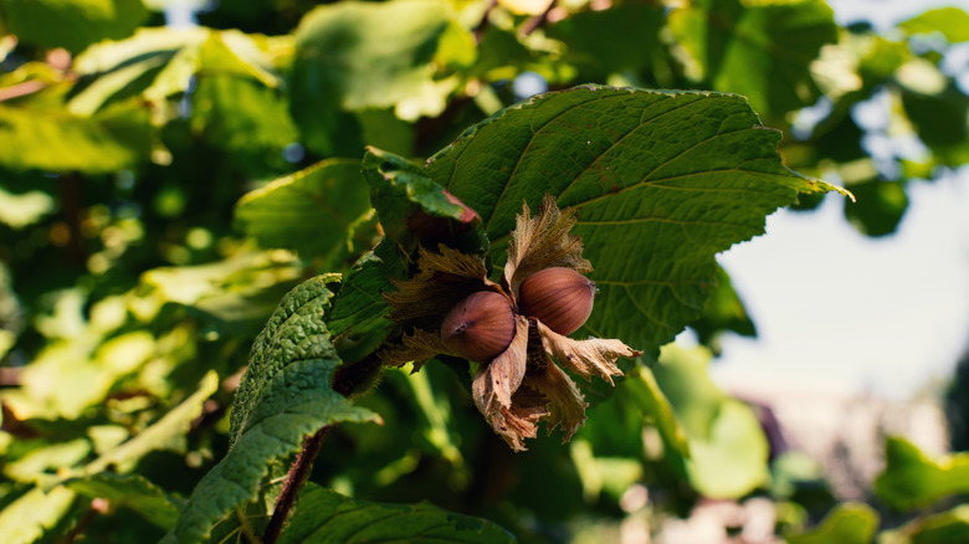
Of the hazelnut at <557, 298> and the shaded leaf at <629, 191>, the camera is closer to the hazelnut.
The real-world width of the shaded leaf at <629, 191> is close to 2.5 inches.
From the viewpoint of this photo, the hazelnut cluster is 9.5 inches away.
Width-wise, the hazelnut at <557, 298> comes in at 0.7 inches.
